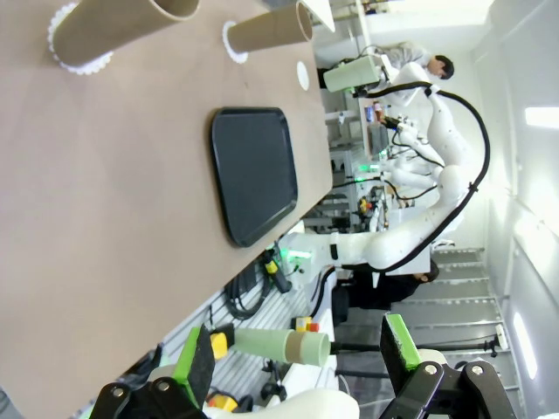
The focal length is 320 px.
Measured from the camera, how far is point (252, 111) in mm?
647

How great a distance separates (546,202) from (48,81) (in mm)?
3906

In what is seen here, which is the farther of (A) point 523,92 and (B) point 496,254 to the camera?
(B) point 496,254

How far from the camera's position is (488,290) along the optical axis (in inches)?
158.81

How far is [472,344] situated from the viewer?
640 mm

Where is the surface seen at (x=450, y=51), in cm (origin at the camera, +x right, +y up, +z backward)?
(264.4, 251.7, -395.9)

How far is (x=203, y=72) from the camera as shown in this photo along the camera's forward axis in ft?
1.671

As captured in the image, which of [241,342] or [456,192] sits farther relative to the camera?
[456,192]

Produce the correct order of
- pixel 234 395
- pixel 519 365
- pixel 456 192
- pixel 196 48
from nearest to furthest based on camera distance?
1. pixel 196 48
2. pixel 234 395
3. pixel 456 192
4. pixel 519 365

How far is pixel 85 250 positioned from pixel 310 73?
980mm

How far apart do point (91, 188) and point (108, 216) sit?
40 millimetres

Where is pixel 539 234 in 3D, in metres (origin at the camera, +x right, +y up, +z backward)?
(2.925, -0.215, -2.716)

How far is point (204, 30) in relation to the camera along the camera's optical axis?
1.669ft

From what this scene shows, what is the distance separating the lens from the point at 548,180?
2.499 metres

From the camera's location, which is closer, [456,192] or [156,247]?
[156,247]

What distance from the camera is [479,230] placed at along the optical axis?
4.833m

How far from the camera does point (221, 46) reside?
556 millimetres

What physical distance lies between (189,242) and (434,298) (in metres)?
4.642

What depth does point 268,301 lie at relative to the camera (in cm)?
100.7

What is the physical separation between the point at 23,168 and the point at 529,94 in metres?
4.109

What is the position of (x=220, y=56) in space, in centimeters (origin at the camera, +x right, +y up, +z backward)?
(-11.2, 30.5, -55.5)

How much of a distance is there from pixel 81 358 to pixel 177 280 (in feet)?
0.620

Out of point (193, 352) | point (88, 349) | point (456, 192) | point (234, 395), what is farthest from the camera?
point (456, 192)
